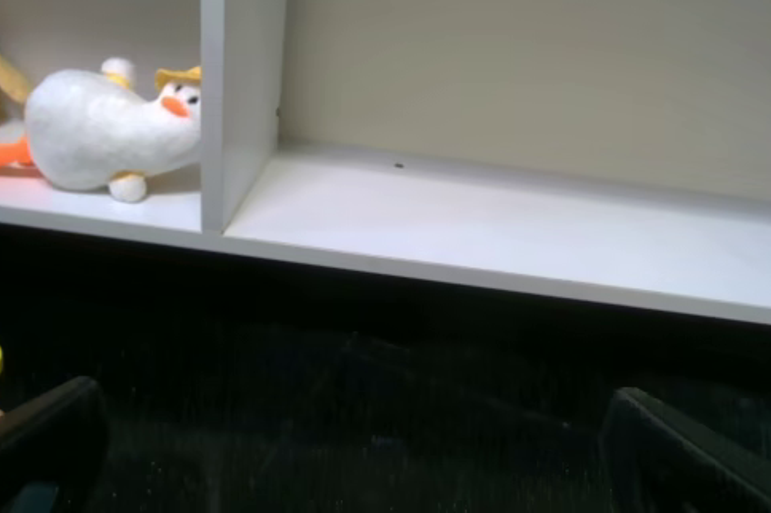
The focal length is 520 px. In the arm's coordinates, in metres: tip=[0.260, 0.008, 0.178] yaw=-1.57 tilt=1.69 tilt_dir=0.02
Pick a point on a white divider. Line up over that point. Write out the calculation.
White divider: at (228, 48)
Going straight down, the gripper lands: below the image
Gap right in the image ~ -0.088 m
Gap up in the image ~ 0.214 m
Image right, in the arm's axes = (cos(yaw), sin(yaw)) = (cos(-1.57), sin(-1.57)) = (0.001, -1.000)
Image up, in the arm's axes = (-sin(yaw), cos(yaw)) = (1.000, 0.001)
Move = gap right * image right + gap up * image up = -0.088 * (0.001, -1.000) + 0.214 * (1.000, 0.001) = (0.214, 0.088) m
Target = tip + move = (0.260, 0.008) + (0.214, 0.088) = (0.474, 0.096) m
Distance to move = sqrt(0.214**2 + 0.088**2) = 0.231 m
Already lined up (within 0.02 m)? 0.231 >= 0.02, so no
